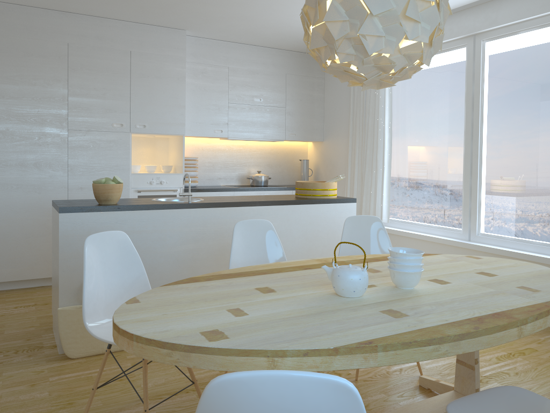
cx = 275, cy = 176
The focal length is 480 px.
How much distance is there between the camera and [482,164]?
14.3 ft

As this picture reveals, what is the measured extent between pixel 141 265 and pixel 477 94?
11.2 ft

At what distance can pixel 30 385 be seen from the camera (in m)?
2.64

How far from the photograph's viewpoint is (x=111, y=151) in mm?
4908

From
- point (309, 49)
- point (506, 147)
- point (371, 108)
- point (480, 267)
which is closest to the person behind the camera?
point (309, 49)

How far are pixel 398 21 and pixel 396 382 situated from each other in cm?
201

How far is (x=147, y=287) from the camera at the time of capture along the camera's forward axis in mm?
2470

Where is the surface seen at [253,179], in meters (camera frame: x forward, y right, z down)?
(6.12, -0.28, 0.04)

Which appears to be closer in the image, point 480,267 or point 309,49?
point 309,49

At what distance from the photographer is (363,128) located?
557 centimetres

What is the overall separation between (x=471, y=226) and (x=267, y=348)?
3.60 metres

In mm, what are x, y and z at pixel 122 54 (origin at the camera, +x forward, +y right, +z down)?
(4928, -1584, -1262)

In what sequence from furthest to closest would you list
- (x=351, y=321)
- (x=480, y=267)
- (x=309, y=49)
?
(x=480, y=267), (x=309, y=49), (x=351, y=321)

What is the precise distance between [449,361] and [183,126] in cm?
354

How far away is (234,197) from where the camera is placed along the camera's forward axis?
4141 millimetres

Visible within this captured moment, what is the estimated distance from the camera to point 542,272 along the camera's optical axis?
2.35 metres

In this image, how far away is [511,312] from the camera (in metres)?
1.71

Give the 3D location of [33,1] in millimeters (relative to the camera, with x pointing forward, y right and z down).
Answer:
(4381, -2230, -1607)

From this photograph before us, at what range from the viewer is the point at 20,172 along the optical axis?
4512mm

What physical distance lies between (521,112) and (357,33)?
282 centimetres

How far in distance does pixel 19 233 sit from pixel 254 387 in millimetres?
4432

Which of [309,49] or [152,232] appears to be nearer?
[309,49]

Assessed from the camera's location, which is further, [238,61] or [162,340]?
[238,61]
